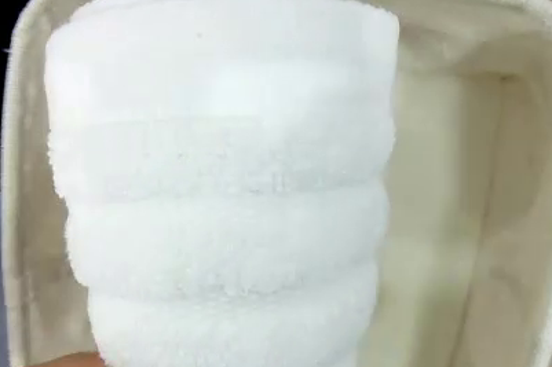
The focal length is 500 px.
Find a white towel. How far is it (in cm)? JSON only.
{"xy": [226, 230], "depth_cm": 8.4}
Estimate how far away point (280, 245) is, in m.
0.086
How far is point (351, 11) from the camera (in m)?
0.080
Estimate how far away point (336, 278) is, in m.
0.093
